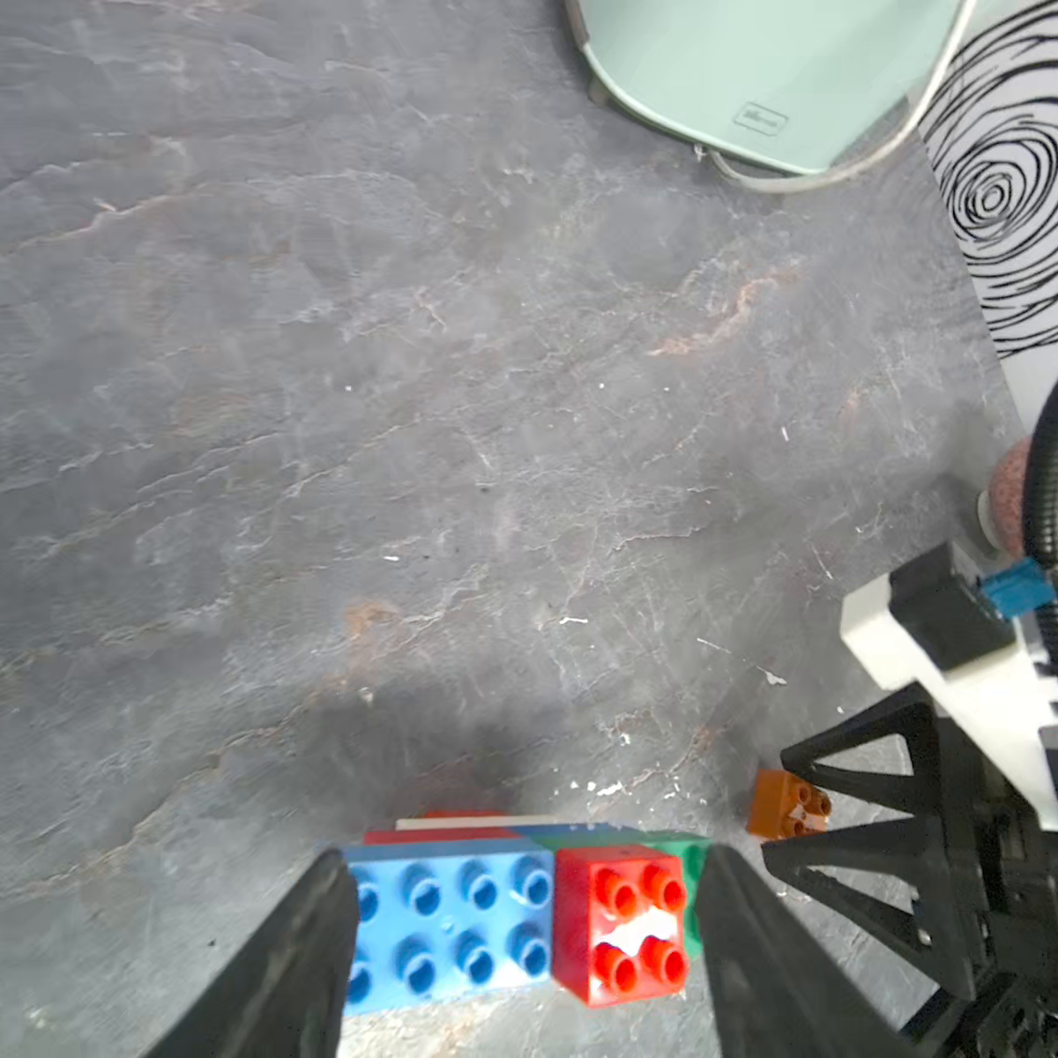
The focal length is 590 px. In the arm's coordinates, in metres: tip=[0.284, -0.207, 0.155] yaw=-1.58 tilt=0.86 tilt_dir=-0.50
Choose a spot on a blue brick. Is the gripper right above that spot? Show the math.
Blue brick: at (457, 901)
Spot straight below the gripper: (332, 779)
Error right in the image ≈ 0.018 m
Error up in the image ≈ -0.023 m
Image right, in the arm's axes = (cos(yaw), sin(yaw)) = (cos(-1.58), sin(-1.58)) = (-0.009, -1.000)
Image up, in the arm's axes = (-sin(yaw), cos(yaw)) = (1.000, -0.009)
Move = error right * image right + error up * image up = 0.018 * (-0.009, -1.000) + (-0.023) * (1.000, -0.009) = (-0.023, -0.018) m
Goal = tip + move = (0.284, -0.207) + (-0.023, -0.018) = (0.261, -0.225) m
Distance to move = sqrt((-0.023)^2 + (-0.018)^2) = 0.029 m
Lined up (within 0.02 m)? 0.029 >= 0.02, so no
